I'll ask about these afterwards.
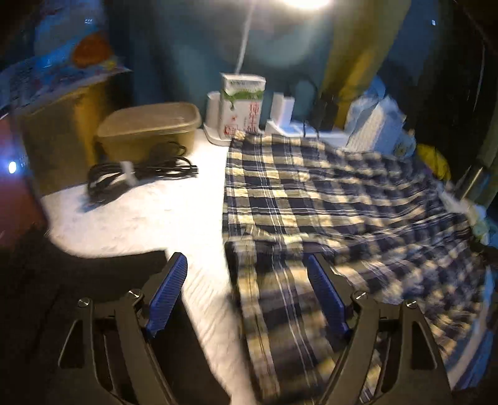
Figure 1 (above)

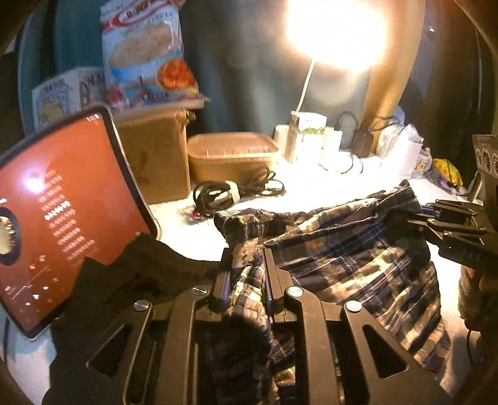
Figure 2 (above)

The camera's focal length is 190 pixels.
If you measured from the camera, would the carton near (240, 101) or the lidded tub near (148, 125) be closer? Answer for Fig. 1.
the lidded tub

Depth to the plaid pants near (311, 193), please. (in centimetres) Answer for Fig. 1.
24.7 cm

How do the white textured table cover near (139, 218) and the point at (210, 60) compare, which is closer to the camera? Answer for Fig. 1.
the white textured table cover near (139, 218)

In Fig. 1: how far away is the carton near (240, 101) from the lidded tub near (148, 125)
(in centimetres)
14.1 cm

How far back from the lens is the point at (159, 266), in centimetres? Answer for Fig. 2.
15.1 cm

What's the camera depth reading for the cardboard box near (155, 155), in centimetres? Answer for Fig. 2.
22.9 cm

